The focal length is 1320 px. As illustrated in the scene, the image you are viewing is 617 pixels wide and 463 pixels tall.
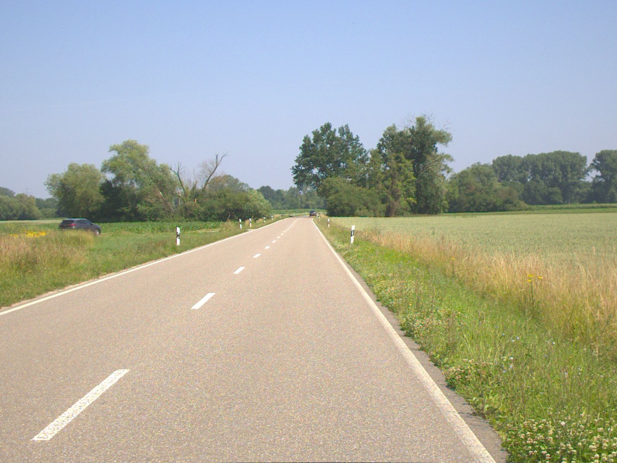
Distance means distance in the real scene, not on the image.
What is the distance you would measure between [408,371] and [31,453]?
5.18m

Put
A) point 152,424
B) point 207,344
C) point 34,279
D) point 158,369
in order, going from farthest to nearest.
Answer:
point 34,279
point 207,344
point 158,369
point 152,424

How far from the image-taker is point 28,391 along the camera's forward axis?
11.2 meters

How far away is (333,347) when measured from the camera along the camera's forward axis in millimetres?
14831

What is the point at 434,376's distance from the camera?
12216 millimetres

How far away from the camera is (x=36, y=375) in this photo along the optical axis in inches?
487

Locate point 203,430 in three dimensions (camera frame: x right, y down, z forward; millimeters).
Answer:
(-729, 1367, 9183)

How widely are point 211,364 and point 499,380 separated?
3.53 metres

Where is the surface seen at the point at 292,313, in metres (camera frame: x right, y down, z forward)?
(-0.24, 1.20, 19.47)

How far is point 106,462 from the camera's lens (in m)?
8.09

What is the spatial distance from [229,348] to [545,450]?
735 centimetres

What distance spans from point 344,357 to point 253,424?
439cm

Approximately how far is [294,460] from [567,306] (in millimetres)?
10793

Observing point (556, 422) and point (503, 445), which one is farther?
point (503, 445)

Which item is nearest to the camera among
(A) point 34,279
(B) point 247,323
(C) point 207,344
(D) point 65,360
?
(D) point 65,360

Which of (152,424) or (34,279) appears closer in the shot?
(152,424)

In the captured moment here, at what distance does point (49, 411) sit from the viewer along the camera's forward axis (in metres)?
10.2

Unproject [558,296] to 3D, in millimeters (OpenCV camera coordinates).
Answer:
(3585, 932, 18898)

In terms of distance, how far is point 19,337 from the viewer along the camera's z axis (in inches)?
632

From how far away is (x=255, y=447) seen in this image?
28.1 ft

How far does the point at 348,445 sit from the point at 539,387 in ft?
5.15

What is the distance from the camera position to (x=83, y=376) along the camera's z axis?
40.1 feet

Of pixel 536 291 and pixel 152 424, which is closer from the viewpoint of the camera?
pixel 152 424
